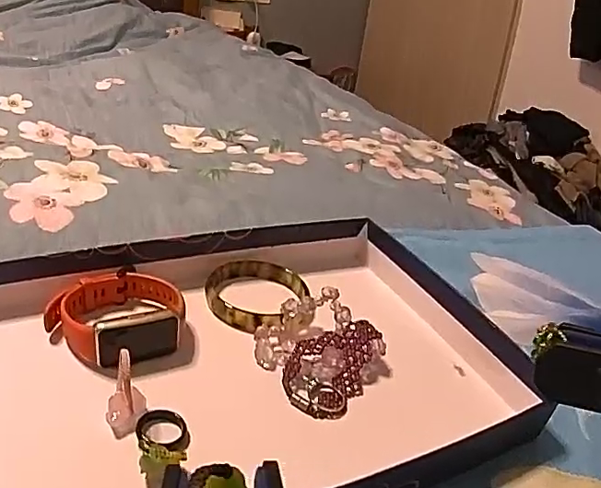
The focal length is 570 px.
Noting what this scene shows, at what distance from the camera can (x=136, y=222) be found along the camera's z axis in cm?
52.9

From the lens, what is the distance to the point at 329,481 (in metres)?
0.227

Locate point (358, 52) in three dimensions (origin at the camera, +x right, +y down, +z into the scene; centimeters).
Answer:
(30.6, -96.6, 273.4)

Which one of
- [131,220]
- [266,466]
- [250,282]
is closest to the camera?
[266,466]

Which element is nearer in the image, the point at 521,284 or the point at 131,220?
the point at 521,284

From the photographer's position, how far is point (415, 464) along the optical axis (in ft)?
0.684

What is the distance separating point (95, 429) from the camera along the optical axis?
8.87 inches

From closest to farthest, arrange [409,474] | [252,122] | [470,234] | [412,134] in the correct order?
[409,474] < [470,234] < [252,122] < [412,134]

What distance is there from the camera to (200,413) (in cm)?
24.6

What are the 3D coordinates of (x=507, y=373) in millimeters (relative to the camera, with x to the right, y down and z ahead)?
(117, 67, 296)

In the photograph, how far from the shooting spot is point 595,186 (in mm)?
1603

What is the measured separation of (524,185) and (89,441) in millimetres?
1607

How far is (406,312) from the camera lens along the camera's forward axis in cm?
35.6

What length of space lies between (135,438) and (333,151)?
72.4cm

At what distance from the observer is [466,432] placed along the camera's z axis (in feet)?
0.885

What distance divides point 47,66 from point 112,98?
305 mm

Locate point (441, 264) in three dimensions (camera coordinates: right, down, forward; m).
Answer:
(0.106, 0.013, 0.418)

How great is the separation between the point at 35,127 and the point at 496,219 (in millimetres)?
664

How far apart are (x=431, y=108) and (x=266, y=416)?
2.270 meters

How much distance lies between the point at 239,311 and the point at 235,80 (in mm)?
1001

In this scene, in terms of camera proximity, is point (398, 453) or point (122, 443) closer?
point (122, 443)

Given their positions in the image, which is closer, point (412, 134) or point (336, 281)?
point (336, 281)

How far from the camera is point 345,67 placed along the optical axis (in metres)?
2.750
